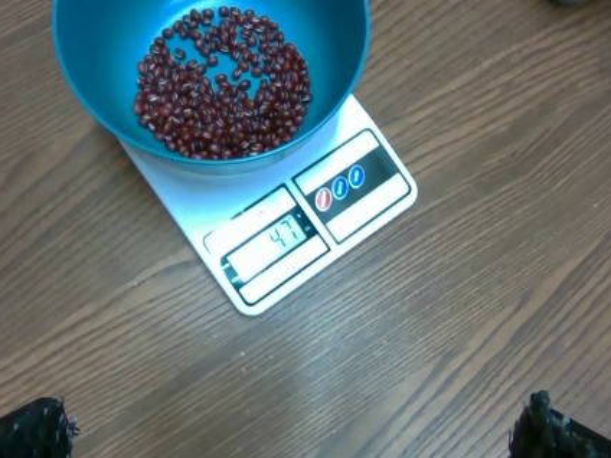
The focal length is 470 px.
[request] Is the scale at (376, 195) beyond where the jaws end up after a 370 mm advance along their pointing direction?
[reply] no
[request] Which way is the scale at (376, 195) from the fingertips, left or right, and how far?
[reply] right: 54 mm
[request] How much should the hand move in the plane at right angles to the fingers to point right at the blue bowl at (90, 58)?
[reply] left: 117 mm; up: 59 mm
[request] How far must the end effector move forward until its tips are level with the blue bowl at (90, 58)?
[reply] 213 mm
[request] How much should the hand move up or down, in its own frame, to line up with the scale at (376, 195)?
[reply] down: 30 mm
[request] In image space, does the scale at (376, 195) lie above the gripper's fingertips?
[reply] yes
